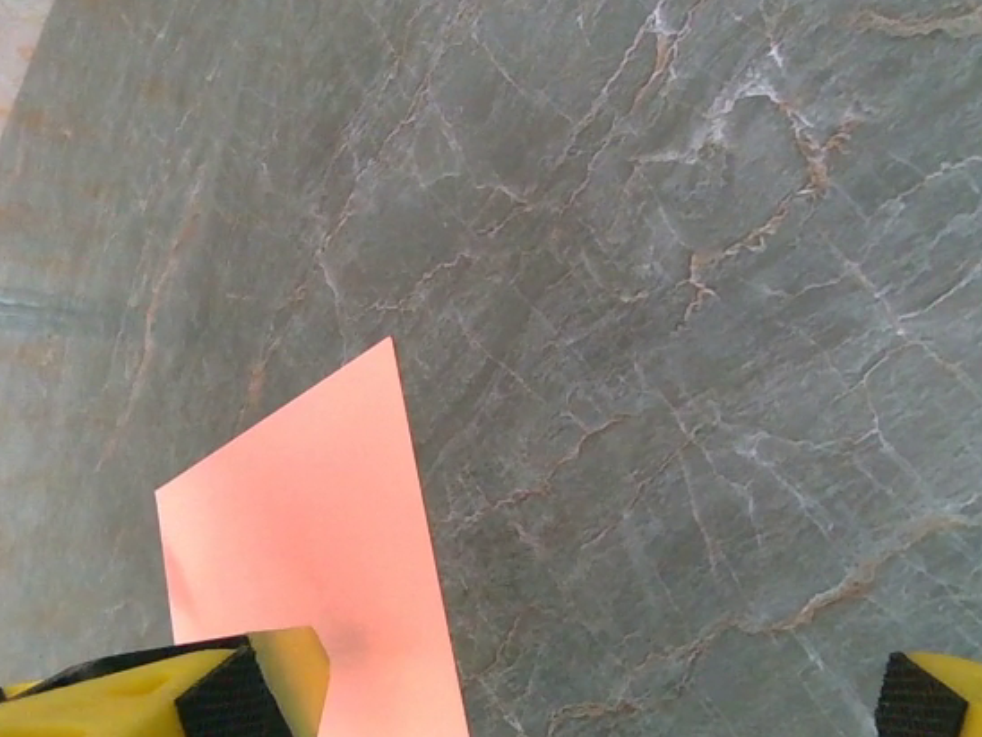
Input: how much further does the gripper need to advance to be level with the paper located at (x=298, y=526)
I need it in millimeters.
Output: about 138 mm
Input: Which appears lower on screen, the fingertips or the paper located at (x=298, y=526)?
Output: the fingertips
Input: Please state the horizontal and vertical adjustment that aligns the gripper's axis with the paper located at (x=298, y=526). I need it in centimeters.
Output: 9.7 cm left, then 6.9 cm down
